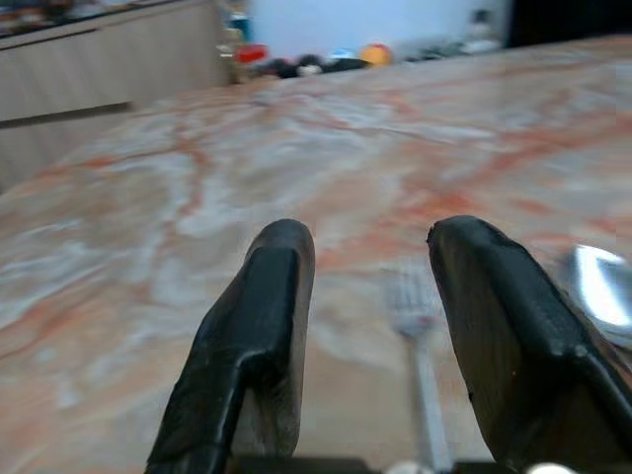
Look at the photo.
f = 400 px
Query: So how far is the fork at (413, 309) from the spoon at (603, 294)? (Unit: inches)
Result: Approx. 3.6 inches
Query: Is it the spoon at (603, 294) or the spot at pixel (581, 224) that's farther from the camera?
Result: The spot at pixel (581, 224)
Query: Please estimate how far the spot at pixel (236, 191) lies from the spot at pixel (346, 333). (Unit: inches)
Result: Approx. 8.7 inches
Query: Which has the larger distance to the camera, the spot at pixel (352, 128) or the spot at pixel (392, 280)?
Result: The spot at pixel (352, 128)
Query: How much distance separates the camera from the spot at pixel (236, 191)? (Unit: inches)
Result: Approx. 15.3 inches
